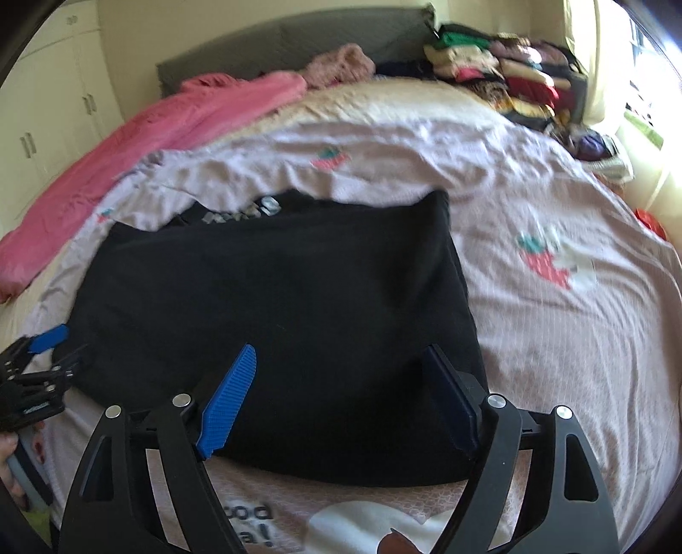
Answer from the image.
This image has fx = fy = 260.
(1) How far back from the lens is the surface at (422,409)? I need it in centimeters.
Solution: 11.5
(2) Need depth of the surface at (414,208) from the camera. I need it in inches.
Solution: 8.0
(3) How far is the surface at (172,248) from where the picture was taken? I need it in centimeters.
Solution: 22.4
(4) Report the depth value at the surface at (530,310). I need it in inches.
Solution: 6.1
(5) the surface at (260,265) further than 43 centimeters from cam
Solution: No.
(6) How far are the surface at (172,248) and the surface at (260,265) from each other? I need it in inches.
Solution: 4.6
